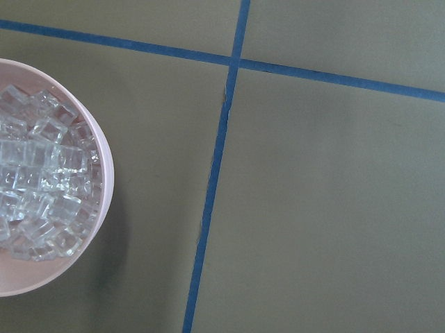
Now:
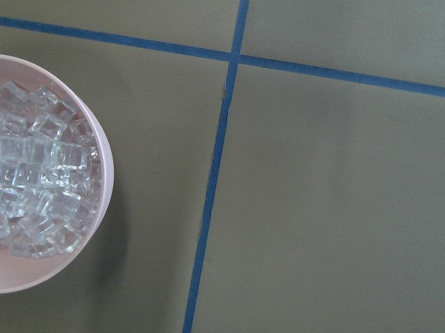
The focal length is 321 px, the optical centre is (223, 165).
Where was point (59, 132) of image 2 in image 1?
[59, 136]
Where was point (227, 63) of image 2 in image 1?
[227, 67]
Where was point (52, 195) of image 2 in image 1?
[52, 198]
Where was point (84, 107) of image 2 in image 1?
[84, 110]
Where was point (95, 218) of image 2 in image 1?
[95, 222]
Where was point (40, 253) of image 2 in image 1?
[40, 256]
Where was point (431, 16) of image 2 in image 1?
[431, 22]
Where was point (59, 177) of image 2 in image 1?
[59, 181]
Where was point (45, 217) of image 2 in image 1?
[45, 220]
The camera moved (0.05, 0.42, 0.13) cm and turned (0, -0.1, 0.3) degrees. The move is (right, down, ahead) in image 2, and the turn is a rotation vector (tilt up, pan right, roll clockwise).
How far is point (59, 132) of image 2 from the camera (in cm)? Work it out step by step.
In image 1: (59, 136)
Lens distortion: small
Without the rotation = (59, 136) rotated by (0, 0.1, -0.3) degrees = (60, 137)
Shift in y = 137 - 132 = 5 px, too small to triangulate
Depth ~ 31.1 cm
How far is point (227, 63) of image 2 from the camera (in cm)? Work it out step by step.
In image 1: (227, 67)
Lens distortion: small
Without the rotation = (227, 67) rotated by (0, 0.1, -0.3) degrees = (227, 67)
Shift in y = 67 - 63 = 4 px, too small to triangulate
Depth ~ 35.3 cm
